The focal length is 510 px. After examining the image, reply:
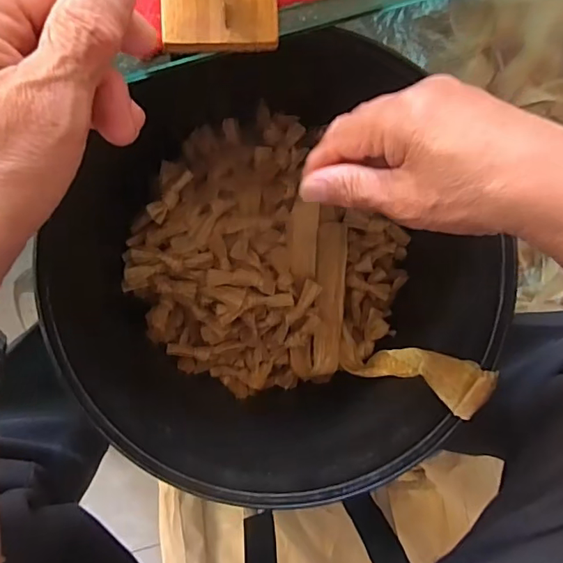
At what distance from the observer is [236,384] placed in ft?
1.830

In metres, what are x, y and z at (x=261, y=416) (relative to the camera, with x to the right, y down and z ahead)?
(-0.022, 0.147, 0.552)

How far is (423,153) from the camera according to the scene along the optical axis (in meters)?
0.234

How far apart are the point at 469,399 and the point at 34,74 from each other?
313 millimetres

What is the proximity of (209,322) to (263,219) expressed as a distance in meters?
0.130

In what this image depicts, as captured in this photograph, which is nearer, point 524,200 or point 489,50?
point 524,200

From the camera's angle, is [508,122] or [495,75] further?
[495,75]

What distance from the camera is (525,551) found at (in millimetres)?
347

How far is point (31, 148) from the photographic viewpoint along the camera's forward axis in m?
0.168

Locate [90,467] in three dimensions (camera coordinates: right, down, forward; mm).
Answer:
(-172, 168, 456)

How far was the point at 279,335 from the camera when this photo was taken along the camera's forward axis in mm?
535

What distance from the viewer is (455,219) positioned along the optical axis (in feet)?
0.785

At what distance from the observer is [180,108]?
19.48 inches

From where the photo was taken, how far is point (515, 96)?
1.913 ft

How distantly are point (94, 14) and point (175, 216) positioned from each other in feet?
1.018

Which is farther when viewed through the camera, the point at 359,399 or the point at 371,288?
the point at 371,288

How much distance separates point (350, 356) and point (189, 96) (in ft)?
1.018

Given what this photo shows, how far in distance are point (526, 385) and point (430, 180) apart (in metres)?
0.241

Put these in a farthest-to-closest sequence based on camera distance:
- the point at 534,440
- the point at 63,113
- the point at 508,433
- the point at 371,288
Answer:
the point at 371,288
the point at 508,433
the point at 534,440
the point at 63,113

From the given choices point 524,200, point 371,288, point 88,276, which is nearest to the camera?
point 524,200

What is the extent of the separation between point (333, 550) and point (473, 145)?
0.712 metres

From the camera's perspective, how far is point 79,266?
457 mm

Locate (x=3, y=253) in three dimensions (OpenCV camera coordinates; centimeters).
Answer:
(-9.9, -1.0, 18.1)
